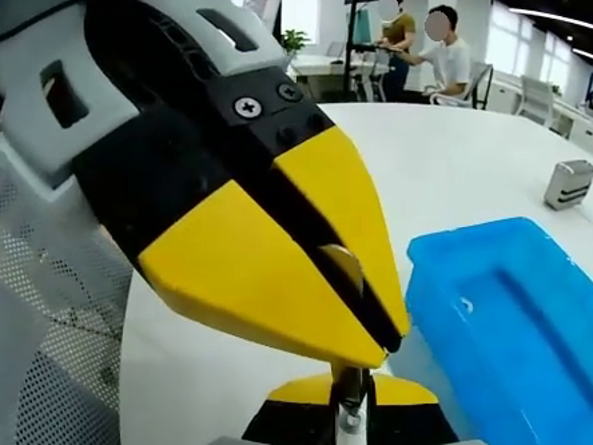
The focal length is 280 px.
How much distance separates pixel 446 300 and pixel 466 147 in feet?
1.364

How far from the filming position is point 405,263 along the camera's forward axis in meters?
0.216

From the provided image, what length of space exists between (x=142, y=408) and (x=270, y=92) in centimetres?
18.3

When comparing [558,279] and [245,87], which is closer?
[245,87]

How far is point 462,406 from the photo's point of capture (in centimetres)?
11.5

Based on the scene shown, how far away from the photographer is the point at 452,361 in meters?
0.127

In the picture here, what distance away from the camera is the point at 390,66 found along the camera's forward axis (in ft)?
6.357

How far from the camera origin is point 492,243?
0.571 feet

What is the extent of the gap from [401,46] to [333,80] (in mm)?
629

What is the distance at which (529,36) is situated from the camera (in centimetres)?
281.4

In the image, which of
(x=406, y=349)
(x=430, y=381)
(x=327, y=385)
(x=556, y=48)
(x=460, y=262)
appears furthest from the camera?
(x=556, y=48)

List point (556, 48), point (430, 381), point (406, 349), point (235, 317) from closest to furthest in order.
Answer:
point (235, 317), point (430, 381), point (406, 349), point (556, 48)

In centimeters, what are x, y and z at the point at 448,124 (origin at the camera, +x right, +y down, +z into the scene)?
(33.3, -22.8, 54.6)

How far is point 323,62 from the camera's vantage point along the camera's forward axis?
2.072 m

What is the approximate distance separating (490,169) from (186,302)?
1.521ft

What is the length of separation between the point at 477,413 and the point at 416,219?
195mm

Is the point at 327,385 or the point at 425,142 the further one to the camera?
the point at 425,142

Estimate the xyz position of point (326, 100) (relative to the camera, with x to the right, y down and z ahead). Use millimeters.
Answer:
(223, -1040, 2252)

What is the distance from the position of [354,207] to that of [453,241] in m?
0.137

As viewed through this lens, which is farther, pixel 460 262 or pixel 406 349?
pixel 460 262

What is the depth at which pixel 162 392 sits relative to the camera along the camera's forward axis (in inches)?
5.47

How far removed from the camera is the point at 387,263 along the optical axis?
5.9cm

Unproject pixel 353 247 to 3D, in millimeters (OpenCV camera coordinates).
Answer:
(11, 5, 56)
